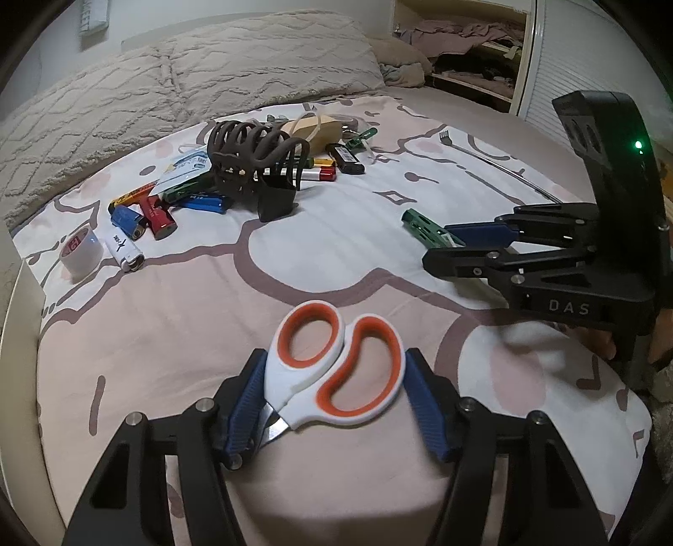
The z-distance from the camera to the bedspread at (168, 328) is 4.7 inches.
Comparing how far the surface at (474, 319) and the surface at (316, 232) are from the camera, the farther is the surface at (316, 232).
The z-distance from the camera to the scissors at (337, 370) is 4.2 inches.
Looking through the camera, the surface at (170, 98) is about 15.4 inches away.
